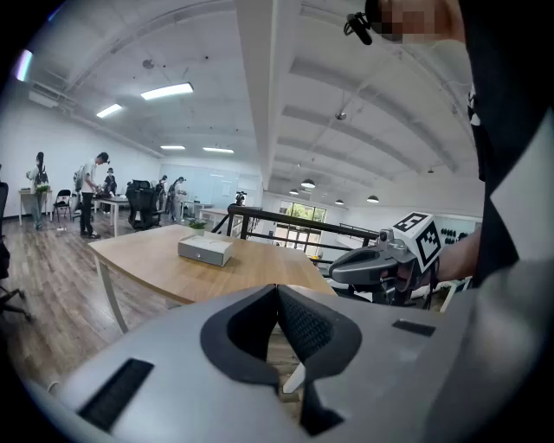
[request] Pixel (345, 116) or pixel (159, 212): which one is nearer the camera?
[reply] Pixel (345, 116), I think.
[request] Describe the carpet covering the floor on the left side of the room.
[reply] It's not carpet; it's wood-look flooring.
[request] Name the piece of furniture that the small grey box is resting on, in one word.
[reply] Table
[request] The box at (205, 250) is how far from the camera?
[reply] The depth is 0.56m.
[request] What's the camera's distance to pixel (280, 112)?
[reply] 3.01m or so.
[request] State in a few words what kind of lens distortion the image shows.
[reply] Wide-angle fisheye distortion
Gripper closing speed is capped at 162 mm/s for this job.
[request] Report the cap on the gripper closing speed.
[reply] 162 mm/s
